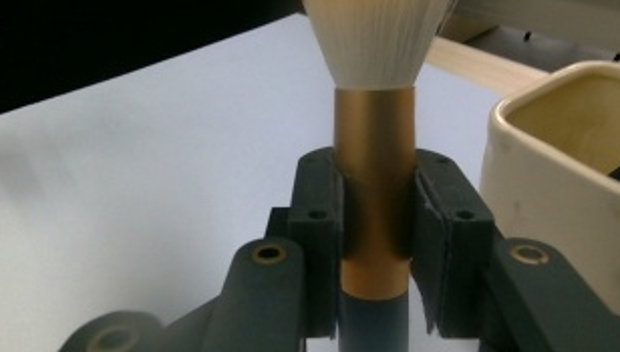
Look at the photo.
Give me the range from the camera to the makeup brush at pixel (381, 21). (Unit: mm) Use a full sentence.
Along the camera's viewing axis, the makeup brush at pixel (381, 21) is 70 mm out.
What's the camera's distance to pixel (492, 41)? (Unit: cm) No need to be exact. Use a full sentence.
Pixel (492, 41) appears at a camera distance of 193 cm.
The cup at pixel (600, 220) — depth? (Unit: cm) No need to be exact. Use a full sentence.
The z-distance from the camera to the cup at pixel (600, 220) is 14 cm.
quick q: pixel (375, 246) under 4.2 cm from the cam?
no
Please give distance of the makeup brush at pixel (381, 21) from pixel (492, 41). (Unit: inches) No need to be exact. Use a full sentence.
A string stretched from the makeup brush at pixel (381, 21) to pixel (492, 41) would measure 83 in.
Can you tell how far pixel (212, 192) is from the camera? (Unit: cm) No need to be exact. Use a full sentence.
The estimated depth of pixel (212, 192) from the camera is 33 cm.
